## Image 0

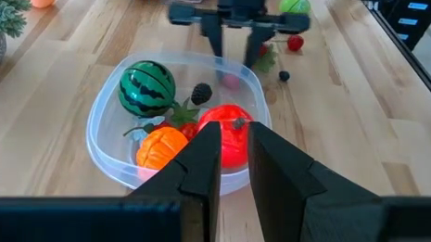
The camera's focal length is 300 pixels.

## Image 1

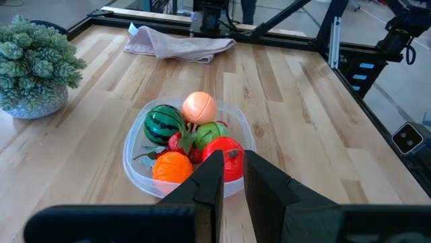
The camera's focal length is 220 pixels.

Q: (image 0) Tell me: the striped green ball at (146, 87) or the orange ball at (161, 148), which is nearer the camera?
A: The orange ball is in front.
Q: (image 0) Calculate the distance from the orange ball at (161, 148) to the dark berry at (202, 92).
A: Roughly 11.1 cm in a straight line.
